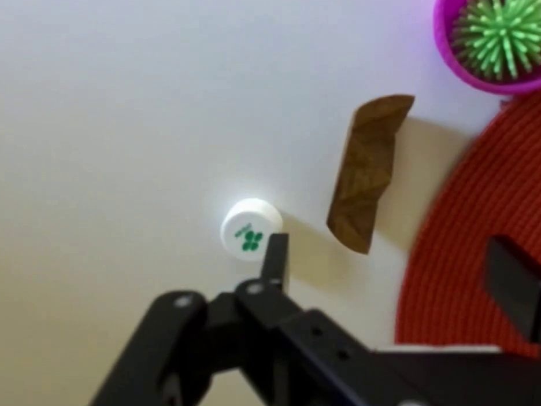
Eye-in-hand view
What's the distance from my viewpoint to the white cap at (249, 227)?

21 centimeters.

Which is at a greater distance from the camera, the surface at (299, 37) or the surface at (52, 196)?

The surface at (52, 196).

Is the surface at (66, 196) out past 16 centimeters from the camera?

Yes.

